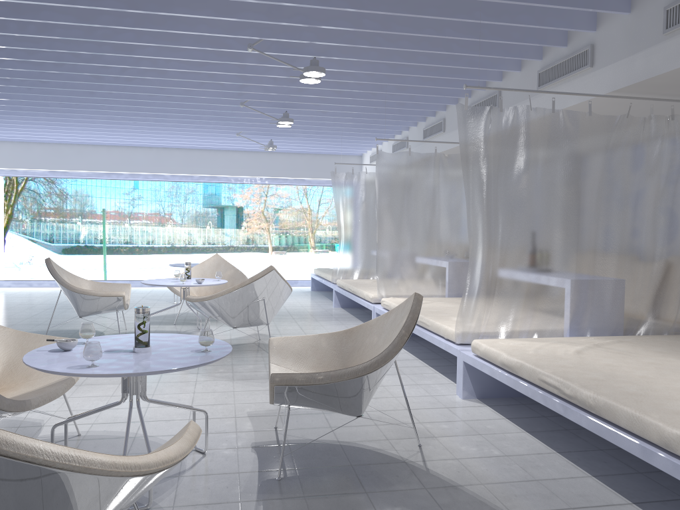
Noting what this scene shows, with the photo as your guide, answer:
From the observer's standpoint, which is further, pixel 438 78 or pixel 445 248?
pixel 445 248

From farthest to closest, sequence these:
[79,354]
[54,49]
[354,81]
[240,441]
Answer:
[354,81], [54,49], [240,441], [79,354]

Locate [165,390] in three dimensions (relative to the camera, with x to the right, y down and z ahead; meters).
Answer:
(-1.13, 0.88, 3.81)

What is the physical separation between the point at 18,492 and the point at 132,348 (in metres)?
1.29

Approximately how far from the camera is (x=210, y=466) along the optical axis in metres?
2.61

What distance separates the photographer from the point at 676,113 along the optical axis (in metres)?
4.55

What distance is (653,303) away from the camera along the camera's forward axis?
4045mm

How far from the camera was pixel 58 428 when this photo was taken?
10.1 feet

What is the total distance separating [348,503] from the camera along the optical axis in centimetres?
227

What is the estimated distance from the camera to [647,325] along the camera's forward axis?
4036 mm

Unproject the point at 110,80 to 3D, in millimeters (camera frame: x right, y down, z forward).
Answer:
(-2245, -1712, 5763)

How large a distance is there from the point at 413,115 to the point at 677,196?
3.65 meters

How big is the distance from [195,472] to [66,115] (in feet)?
21.3

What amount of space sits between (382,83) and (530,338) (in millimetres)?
2972

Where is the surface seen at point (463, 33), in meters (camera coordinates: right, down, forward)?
(0.89, -1.59, 4.24)

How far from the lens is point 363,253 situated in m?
8.13

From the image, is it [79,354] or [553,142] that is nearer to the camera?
[79,354]

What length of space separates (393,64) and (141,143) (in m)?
5.97

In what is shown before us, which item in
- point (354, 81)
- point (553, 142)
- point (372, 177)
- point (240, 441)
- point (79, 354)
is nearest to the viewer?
point (79, 354)

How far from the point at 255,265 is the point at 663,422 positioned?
10.8 metres

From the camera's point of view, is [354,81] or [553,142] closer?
[553,142]

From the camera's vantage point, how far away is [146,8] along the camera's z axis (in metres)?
3.82

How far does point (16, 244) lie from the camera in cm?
1151
